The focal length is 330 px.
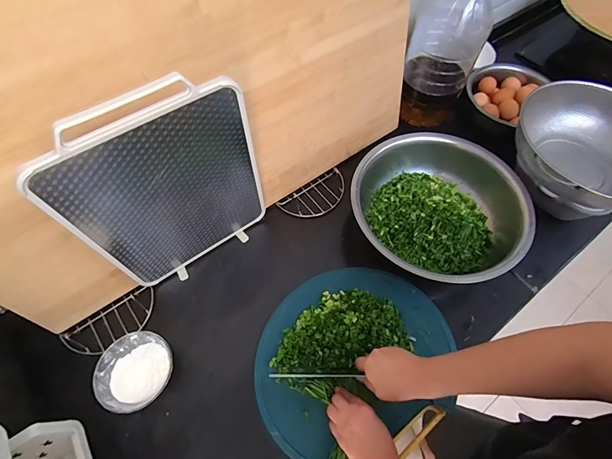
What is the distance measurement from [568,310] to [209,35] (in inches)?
87.05

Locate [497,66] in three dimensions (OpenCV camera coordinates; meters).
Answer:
(0.506, -0.429, 0.862)

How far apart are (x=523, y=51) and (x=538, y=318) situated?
144.5cm

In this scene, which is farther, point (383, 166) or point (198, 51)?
point (383, 166)

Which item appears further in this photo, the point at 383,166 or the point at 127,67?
the point at 383,166

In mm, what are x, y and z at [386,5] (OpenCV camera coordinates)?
(148, -412, 600)

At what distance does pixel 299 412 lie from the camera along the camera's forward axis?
1.777 ft

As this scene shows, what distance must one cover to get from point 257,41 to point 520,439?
0.678m

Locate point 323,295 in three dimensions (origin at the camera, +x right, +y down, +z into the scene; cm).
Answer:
(3.3, 12.9, 63.5)

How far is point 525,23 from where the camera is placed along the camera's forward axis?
1.160m

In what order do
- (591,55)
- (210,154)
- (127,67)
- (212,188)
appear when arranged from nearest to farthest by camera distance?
(127,67), (210,154), (212,188), (591,55)

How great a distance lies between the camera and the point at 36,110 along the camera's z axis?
0.388 m

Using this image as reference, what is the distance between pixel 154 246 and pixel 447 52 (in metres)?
0.787

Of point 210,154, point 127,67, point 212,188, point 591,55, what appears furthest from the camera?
point 591,55

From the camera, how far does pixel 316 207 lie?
2.460ft

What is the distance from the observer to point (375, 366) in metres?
0.478

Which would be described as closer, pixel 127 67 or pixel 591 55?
pixel 127 67

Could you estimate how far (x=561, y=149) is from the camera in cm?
73.9

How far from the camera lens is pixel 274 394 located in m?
0.554

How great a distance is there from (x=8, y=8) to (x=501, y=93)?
967mm

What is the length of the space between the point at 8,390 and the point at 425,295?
723 millimetres

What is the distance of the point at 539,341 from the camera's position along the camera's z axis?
14.09 inches

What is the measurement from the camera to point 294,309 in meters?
0.624
